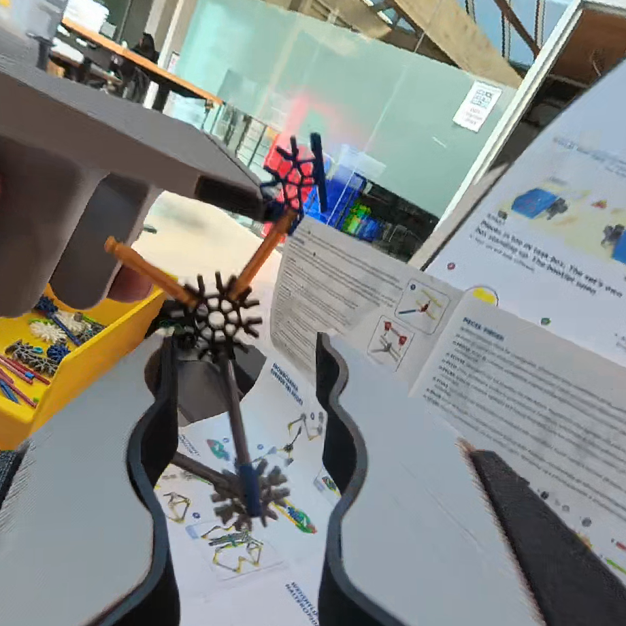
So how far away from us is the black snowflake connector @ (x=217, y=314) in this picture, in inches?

5.5 in

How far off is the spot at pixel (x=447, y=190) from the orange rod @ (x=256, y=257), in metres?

4.367 m

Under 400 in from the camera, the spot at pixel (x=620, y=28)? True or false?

true

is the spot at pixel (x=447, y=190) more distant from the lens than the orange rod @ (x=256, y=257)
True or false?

true

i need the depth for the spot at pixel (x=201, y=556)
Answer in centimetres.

38.9 cm

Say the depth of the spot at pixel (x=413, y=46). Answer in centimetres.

465.6 cm

